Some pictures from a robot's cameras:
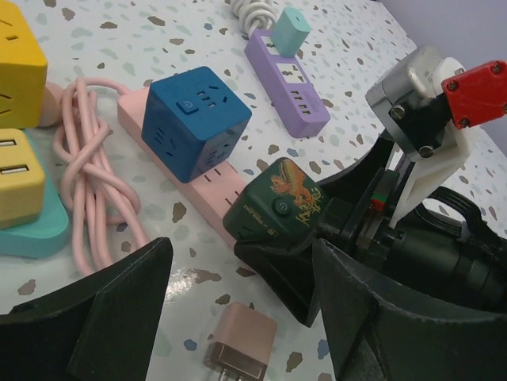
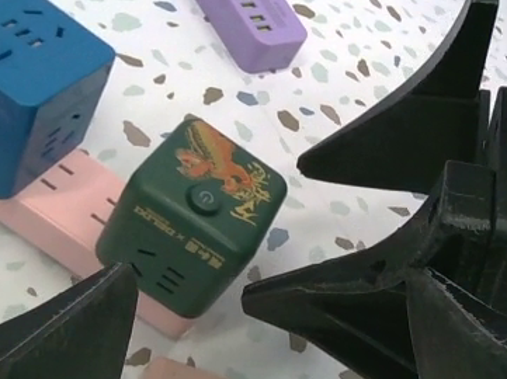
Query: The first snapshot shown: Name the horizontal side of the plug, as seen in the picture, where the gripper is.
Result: right
